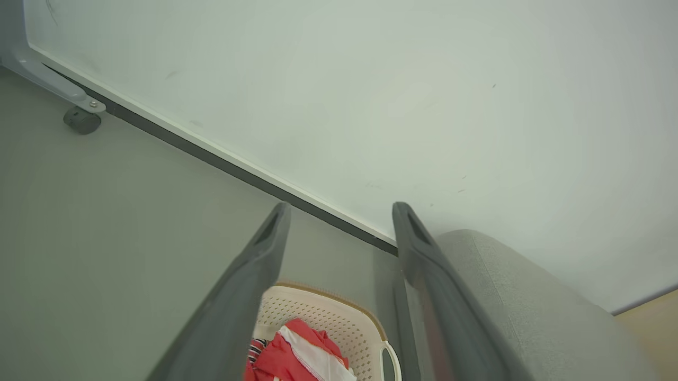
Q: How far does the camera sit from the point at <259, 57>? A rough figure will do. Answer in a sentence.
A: The photo places the point at <259, 57> at a depth of 541 mm.
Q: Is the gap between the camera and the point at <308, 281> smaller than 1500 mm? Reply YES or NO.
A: YES
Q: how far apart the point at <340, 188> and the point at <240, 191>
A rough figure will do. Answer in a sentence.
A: distance from the point at <340, 188> to the point at <240, 191> is roughly 285 mm
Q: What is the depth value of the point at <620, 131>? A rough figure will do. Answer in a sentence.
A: The camera sees the point at <620, 131> at a depth of 629 mm.
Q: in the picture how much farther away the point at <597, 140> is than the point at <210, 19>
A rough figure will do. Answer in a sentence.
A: How much farther the point at <597, 140> is than the point at <210, 19> from the camera: 151 mm.
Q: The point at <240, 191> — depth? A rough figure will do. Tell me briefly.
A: The depth at the point at <240, 191> is 715 mm.
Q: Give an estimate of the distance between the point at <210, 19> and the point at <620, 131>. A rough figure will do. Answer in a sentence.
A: A straight line from the point at <210, 19> to the point at <620, 131> would be 1023 mm long.
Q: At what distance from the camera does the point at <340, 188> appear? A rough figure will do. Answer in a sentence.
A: The point at <340, 188> lies at roughly 750 mm from the camera.
